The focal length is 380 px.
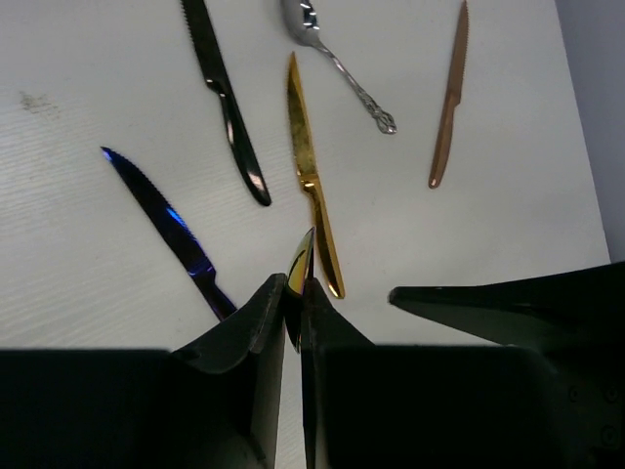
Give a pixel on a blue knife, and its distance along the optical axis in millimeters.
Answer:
(161, 216), 273 millimeters

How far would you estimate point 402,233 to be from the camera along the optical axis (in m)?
0.378

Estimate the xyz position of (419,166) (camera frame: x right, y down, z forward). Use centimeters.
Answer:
(11.3, -7.6, 38.8)

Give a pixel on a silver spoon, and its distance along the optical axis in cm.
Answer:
(336, 63), 33.8 cm

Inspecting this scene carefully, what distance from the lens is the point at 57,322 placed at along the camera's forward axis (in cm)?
24.4

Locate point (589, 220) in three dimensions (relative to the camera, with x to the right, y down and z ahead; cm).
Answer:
(40.3, -2.9, 54.2)

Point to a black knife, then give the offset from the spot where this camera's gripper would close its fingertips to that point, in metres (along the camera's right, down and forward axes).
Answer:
[229,107], offset (-0.055, -0.119, 0.142)

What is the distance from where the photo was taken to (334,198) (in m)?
0.341

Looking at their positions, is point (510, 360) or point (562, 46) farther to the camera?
point (562, 46)

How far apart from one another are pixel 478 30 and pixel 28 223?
47.3cm

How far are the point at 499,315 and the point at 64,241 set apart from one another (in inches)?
10.02

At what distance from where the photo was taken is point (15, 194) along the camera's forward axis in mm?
233

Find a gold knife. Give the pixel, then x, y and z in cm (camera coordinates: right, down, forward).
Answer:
(311,165), at (0.2, -6.4, 32.7)

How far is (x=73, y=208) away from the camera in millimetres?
248

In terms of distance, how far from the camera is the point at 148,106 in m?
0.268

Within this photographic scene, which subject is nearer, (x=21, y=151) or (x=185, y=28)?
(x=21, y=151)

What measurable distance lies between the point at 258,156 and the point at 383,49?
17.2cm

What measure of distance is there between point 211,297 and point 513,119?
41.0cm

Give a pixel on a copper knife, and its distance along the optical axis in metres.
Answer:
(448, 97), 0.404 metres

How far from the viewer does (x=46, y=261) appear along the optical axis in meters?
0.241

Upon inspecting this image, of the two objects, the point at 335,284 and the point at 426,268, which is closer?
the point at 335,284

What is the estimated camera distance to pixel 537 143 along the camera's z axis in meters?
0.482
